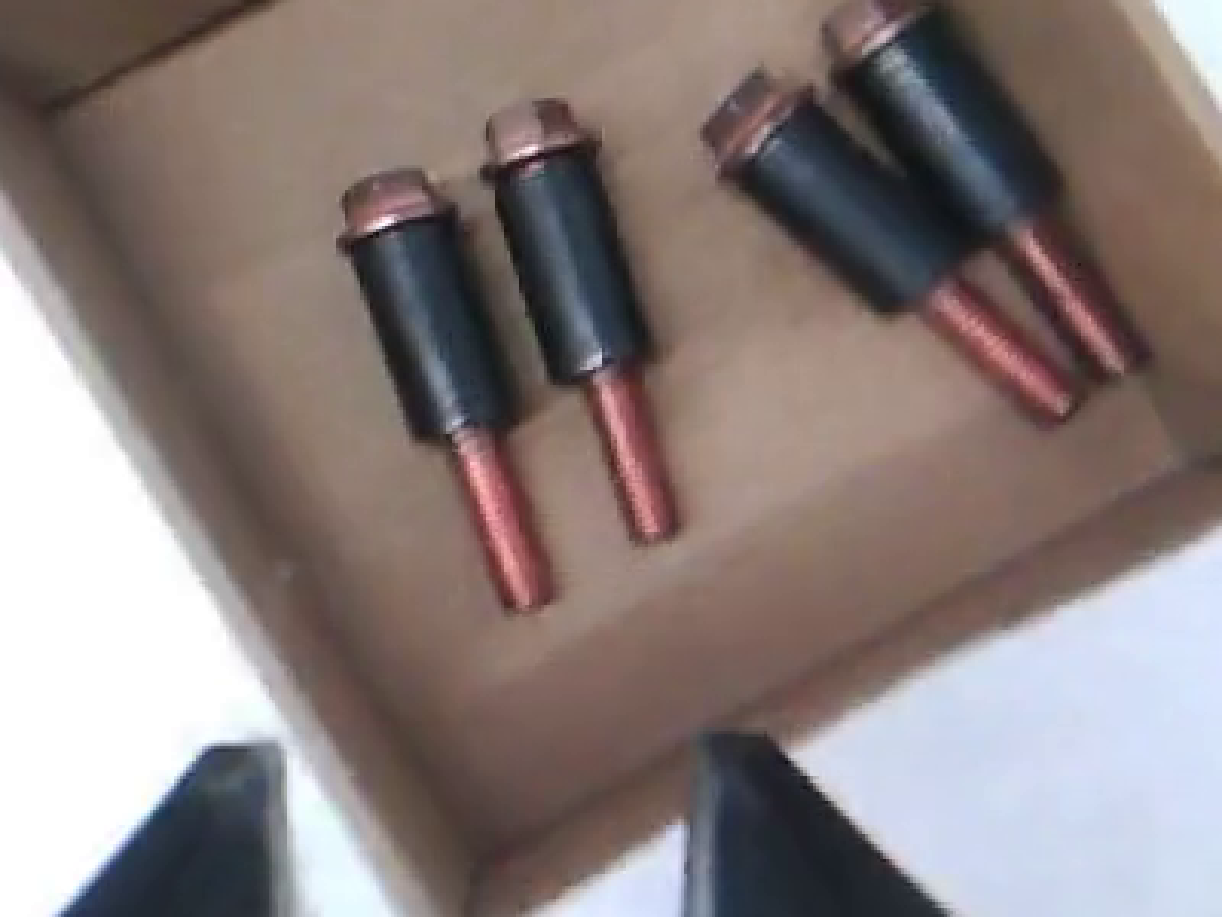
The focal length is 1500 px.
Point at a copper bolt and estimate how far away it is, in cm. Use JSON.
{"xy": [969, 322], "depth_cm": 23.8}
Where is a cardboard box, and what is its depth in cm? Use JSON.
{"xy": [160, 71], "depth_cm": 24.5}
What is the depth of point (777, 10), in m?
0.25
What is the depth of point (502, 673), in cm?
23.8
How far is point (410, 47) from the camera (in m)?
0.24
